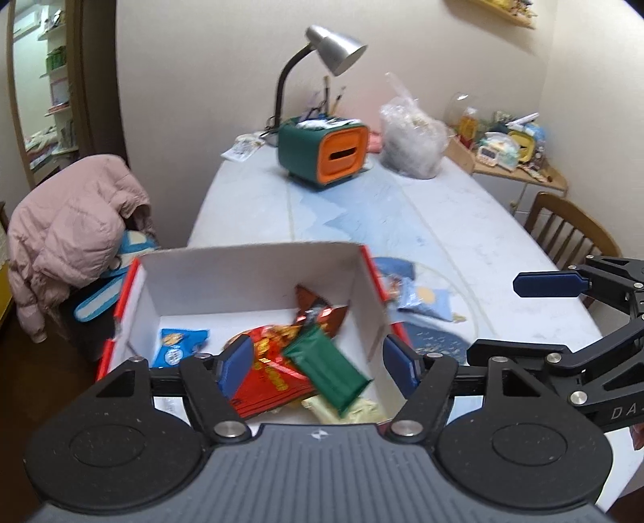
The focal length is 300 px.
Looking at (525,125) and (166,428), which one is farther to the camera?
(525,125)

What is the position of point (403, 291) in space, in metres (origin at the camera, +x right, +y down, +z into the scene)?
(0.128, 0.035, 0.445)

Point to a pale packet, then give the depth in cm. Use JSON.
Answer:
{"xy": [362, 412], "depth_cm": 26.7}

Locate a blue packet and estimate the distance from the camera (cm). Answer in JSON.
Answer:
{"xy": [177, 346], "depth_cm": 30.5}

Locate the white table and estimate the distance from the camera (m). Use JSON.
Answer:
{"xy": [463, 217], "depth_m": 0.667}

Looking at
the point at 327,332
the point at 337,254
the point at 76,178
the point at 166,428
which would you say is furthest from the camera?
the point at 76,178

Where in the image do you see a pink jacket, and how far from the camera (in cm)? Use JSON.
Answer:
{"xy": [69, 225], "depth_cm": 63.8}

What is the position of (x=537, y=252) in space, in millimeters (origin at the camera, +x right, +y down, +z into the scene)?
(530, -39, 592)

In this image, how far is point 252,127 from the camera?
3.403 ft

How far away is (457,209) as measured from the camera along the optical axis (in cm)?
69.6

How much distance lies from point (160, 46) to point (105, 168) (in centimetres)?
49.1

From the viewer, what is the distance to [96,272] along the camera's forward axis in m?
0.705

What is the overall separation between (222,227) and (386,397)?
42.0 centimetres

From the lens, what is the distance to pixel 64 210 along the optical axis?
64.6 cm

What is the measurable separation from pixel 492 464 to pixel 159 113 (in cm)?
126.5

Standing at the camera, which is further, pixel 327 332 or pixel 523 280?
pixel 327 332

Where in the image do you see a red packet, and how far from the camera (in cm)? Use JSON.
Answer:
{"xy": [270, 370], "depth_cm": 26.8}

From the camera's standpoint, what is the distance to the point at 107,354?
0.212 m

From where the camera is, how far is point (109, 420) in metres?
0.052

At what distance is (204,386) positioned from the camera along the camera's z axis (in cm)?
7.8

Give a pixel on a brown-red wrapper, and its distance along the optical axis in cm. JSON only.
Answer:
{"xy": [318, 312], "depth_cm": 34.1}

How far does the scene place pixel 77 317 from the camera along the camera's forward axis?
65.7 centimetres

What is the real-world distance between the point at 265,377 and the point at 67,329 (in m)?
0.796
